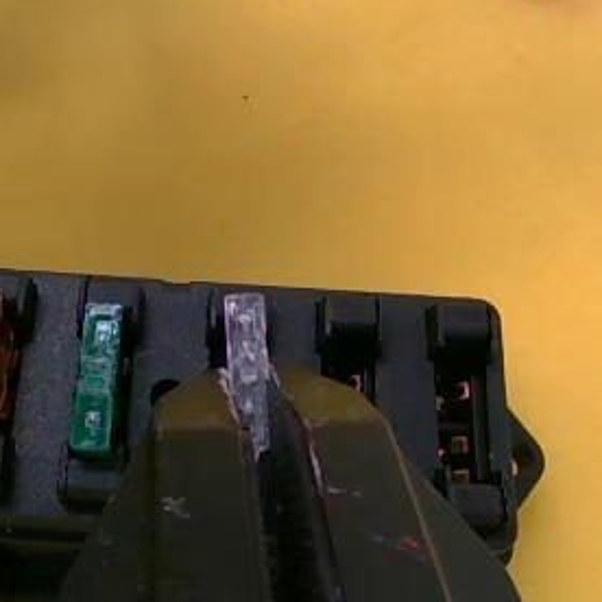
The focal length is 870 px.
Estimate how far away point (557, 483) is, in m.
0.14
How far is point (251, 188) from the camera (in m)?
0.16
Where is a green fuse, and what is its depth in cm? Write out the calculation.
Pixel: (101, 334)
Edges: (91, 459), (104, 304)
Span in pixels = sqrt((104 - 91)^2 + (459 - 304)^2) = 156 px
True span: about 2.2 cm
Distance from the camera = focal length * true span / span in pixels = 870 * 2.2 / 156 = 12.3 cm
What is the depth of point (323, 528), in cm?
6.8
